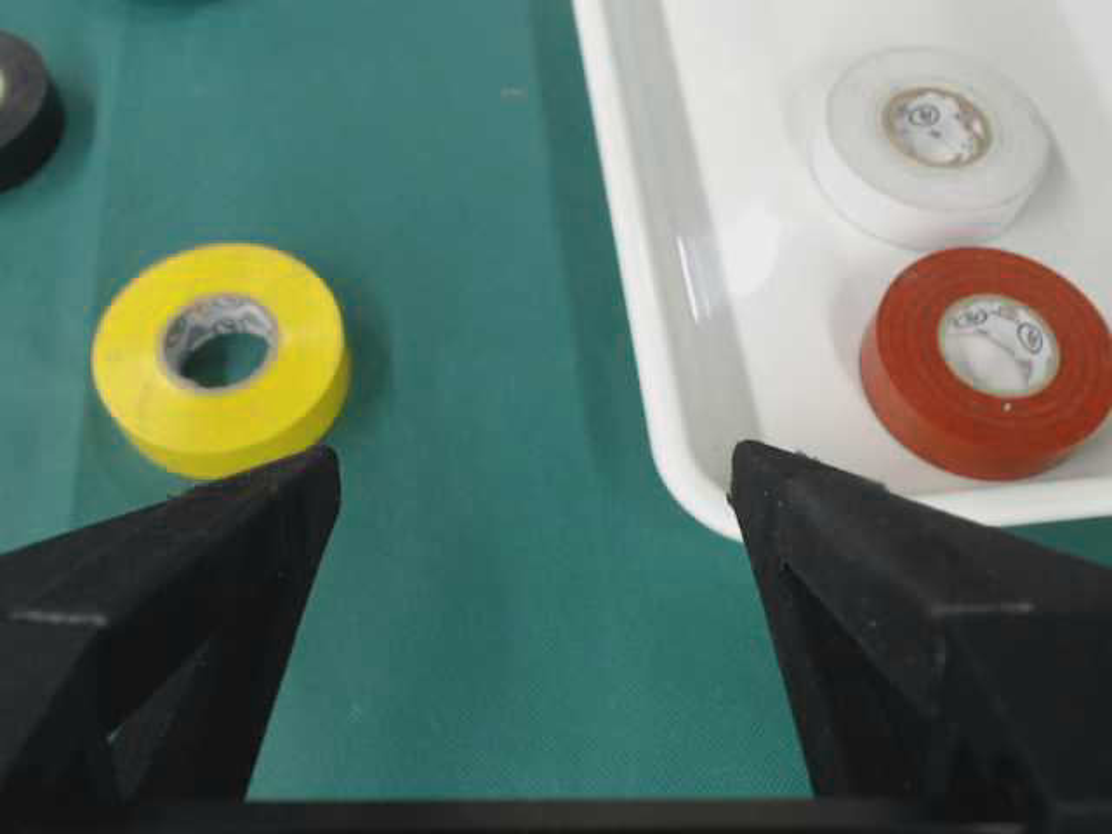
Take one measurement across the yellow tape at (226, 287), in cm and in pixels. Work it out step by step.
Actual size ~ 7.1 cm
Edge pixels: (102, 398), (341, 318)
Size in the image = sqrt((341 - 102)**2 + (398 - 318)**2) = 252 px
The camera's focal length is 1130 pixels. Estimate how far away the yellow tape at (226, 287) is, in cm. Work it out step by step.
Depth = focal length * actual size / size in the image = 1130 * 7.1 / 252 = 31.8 cm
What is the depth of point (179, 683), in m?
0.12
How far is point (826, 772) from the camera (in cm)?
12.0
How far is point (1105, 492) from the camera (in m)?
0.30
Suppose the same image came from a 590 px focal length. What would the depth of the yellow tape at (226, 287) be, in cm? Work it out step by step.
Depth = focal length * actual size / size in the image = 590 * 7.1 / 252 = 16.6 cm
